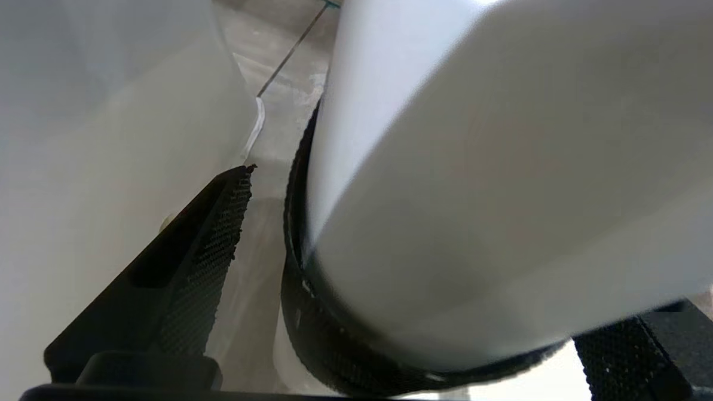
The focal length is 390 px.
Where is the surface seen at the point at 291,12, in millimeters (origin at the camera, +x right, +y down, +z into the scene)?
(-58, -168, 344)

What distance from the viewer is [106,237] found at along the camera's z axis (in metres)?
0.165

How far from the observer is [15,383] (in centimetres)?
14.3

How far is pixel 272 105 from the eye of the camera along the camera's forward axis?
0.948ft

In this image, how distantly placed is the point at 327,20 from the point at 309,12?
0.018m

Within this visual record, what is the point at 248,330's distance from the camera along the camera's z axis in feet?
0.696

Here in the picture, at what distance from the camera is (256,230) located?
0.792ft

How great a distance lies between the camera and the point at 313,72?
1.031 ft

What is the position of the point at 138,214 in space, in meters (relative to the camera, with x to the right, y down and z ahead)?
(-0.103, 0.006, 0.181)

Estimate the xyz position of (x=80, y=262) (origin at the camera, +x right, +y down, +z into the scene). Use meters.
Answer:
(-0.112, 0.025, 0.155)

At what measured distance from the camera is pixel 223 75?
220 millimetres

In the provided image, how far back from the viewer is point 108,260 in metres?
0.169

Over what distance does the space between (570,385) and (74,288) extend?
0.866 feet

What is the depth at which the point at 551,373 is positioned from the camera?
0.229m
